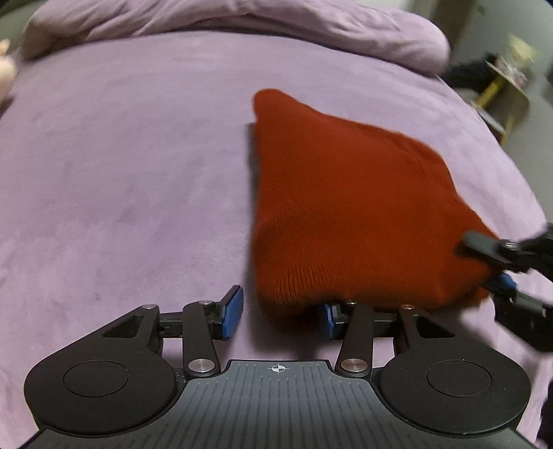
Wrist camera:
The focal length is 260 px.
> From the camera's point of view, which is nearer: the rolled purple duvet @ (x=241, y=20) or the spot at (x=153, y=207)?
spot at (x=153, y=207)
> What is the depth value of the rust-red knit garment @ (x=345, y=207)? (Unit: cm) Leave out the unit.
15.7
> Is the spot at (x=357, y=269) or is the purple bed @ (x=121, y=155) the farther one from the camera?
purple bed @ (x=121, y=155)
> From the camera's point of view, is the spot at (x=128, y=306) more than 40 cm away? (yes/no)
No.
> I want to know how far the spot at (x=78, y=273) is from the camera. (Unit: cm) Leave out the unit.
15.5
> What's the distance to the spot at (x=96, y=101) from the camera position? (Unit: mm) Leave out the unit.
295
